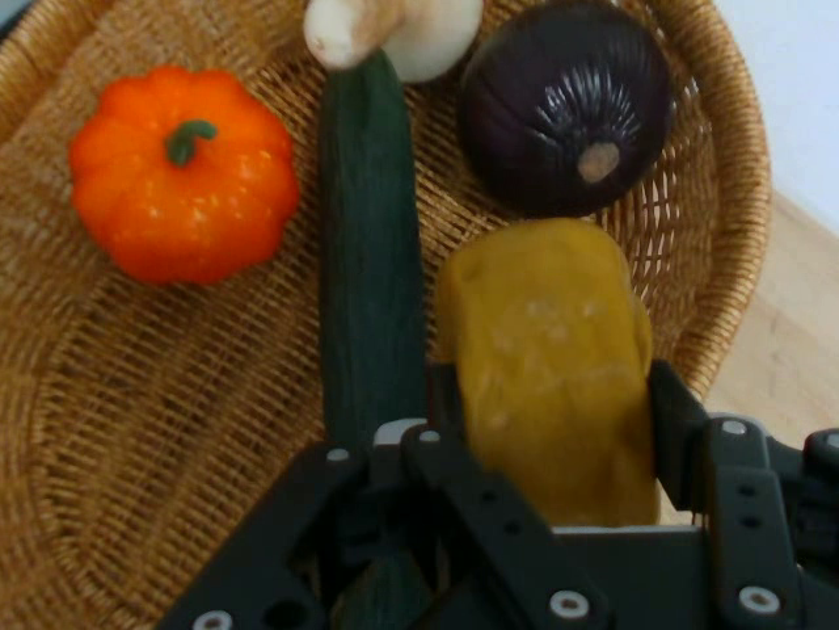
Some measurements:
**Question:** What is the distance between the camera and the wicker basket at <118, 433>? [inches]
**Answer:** 12.4

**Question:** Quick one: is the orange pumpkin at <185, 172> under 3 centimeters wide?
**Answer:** nope

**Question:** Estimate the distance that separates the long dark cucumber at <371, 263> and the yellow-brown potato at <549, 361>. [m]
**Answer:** 0.114

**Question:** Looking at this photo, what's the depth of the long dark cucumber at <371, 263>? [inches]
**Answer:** 10.8

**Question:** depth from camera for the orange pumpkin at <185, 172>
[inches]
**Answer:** 10.7

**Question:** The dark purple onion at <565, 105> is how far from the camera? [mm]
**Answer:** 277

